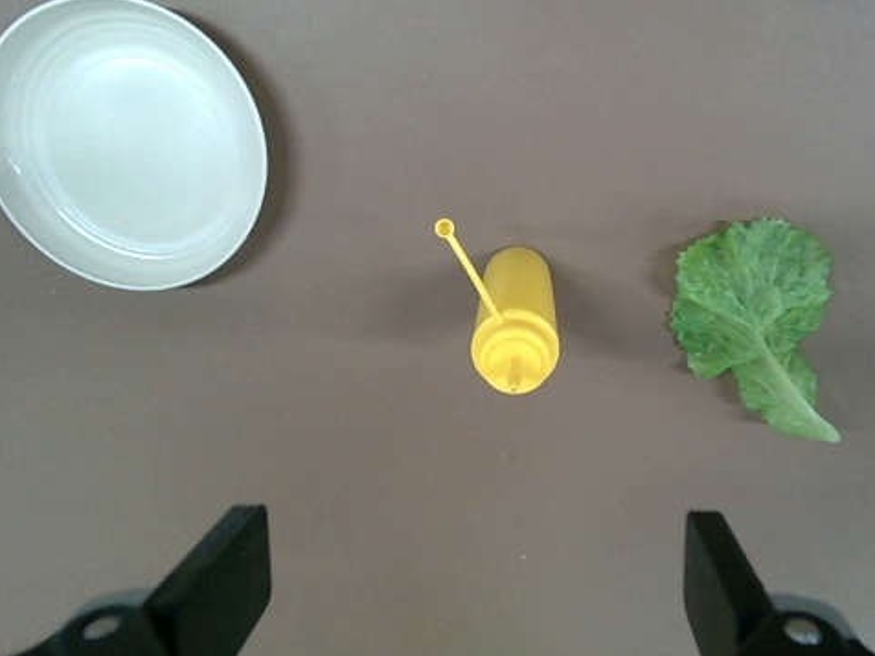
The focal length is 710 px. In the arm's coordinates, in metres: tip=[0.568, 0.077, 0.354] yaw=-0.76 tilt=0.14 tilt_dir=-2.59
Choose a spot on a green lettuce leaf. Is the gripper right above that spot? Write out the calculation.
Green lettuce leaf: at (752, 282)
Where the gripper would land: (528, 227)
Offset right in the image: about 0.156 m
Offset up in the image: about -0.035 m
Image right, in the arm's axes = (cos(yaw), sin(yaw)) = (cos(-0.76), sin(-0.76)) = (0.725, -0.689)
Image up, in the arm's axes = (-sin(yaw), cos(yaw)) = (0.689, 0.725)
Move = offset right * image right + offset up * image up = 0.156 * (0.725, -0.689) + (-0.035) * (0.689, 0.725) = (0.089, -0.133) m
Goal = tip + move = (0.568, 0.077) + (0.089, -0.133) = (0.657, -0.056) m
Length of the move = sqrt(0.089^2 + (-0.133)^2) = 0.160 m
Lined up (within 0.02 m)? 0.160 >= 0.02, so no
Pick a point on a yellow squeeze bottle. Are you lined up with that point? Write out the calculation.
Yellow squeeze bottle: at (515, 333)
Where the gripper would land: (528, 227)
Offset right in the image: about -0.003 m
Offset up in the image: about -0.028 m
Image right, in the arm's axes = (cos(yaw), sin(yaw)) = (cos(-0.76), sin(-0.76)) = (0.725, -0.689)
Image up, in the arm's axes = (-sin(yaw), cos(yaw)) = (0.689, 0.725)
Move = offset right * image right + offset up * image up = -0.003 * (0.725, -0.689) + (-0.028) * (0.689, 0.725) = (-0.021, -0.018) m
Goal = tip + move = (0.568, 0.077) + (-0.021, -0.018) = (0.547, 0.059) m
Length of the move = sqrt((-0.021)^2 + (-0.018)^2) = 0.028 m
Lined up (within 0.02 m)? 0.028 >= 0.02, so no
